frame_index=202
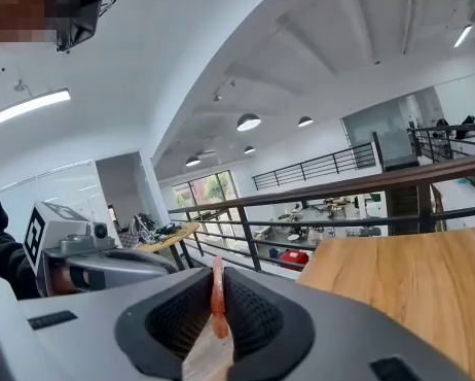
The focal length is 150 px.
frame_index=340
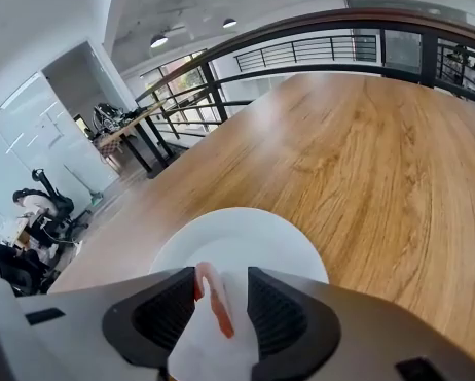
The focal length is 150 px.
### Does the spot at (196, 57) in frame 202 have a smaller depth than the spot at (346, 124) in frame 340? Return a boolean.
false

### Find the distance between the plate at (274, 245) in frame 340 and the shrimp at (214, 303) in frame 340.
about 0.07 m

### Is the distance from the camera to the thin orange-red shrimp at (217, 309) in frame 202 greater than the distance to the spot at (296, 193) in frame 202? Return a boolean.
false

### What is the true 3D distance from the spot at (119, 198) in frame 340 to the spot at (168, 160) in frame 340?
about 0.87 m

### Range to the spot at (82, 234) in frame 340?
about 1.50 m

